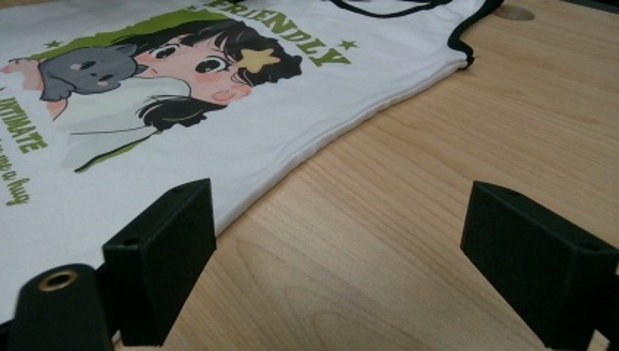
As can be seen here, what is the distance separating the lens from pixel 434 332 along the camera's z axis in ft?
0.388

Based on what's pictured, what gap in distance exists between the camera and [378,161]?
7.07 inches

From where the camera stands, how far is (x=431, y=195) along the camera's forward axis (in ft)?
0.539

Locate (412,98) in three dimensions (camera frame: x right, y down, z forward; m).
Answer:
(0.074, -0.055, 0.224)

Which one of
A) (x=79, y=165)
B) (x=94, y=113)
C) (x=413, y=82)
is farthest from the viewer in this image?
(x=413, y=82)

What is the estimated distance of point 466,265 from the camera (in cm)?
13.8

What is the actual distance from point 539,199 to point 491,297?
2.74 inches

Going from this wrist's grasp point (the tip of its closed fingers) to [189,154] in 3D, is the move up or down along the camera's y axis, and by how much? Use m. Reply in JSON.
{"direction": "up", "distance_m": 0.020}

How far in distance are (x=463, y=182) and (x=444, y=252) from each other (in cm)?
4.8

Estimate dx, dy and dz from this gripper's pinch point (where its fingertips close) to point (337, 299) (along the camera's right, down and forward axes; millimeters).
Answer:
(3, 40, 13)

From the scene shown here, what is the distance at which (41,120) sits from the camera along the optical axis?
0.620 feet

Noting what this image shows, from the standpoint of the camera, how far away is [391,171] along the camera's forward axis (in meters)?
0.175

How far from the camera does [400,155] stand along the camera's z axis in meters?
0.183

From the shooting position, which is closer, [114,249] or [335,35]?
[114,249]

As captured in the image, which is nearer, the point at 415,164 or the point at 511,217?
the point at 511,217

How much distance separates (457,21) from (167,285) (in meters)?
0.347

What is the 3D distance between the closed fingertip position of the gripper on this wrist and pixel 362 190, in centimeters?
5.6

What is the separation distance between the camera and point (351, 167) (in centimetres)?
17.5

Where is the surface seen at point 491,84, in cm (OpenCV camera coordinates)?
(14.1, -7.1, 24.2)

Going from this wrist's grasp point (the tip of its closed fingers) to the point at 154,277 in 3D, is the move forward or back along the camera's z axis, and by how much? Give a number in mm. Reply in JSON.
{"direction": "back", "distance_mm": 49}

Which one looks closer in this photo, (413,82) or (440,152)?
(440,152)

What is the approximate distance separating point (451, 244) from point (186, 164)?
13.9 centimetres

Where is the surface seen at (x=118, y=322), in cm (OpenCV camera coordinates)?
(-3.9, 3.0, 6.4)

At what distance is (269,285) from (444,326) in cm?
6.9

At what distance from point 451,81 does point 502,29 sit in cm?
13.2

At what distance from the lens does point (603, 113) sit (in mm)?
220

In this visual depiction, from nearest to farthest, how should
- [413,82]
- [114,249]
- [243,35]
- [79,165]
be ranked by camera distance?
1. [114,249]
2. [79,165]
3. [413,82]
4. [243,35]
